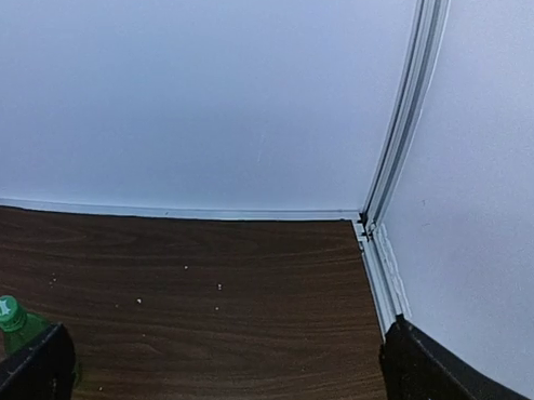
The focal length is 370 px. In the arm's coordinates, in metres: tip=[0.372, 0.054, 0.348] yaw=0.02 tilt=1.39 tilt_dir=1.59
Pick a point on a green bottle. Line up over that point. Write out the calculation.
Green bottle: pixel (19, 324)
Where the gripper would land: below the image
Offset right in the image ≈ -0.192 m
Offset up in the image ≈ 0.097 m
Image right, in the arm's axes = (cos(yaw), sin(yaw)) = (cos(0.02), sin(0.02)) = (1.000, 0.020)
Image up, in the arm's axes = (-sin(yaw), cos(yaw)) = (-0.020, 1.000)
Move = offset right * image right + offset up * image up = -0.192 * (1.000, 0.020) + 0.097 * (-0.020, 1.000) = (-0.194, 0.093) m
Target = tip + move = (0.372, 0.054) + (-0.194, 0.093) = (0.178, 0.147) m
Length of the move = sqrt((-0.194)^2 + 0.093^2) = 0.215 m
Lined up before the move (within 0.02 m)? 0.215 >= 0.02, so no
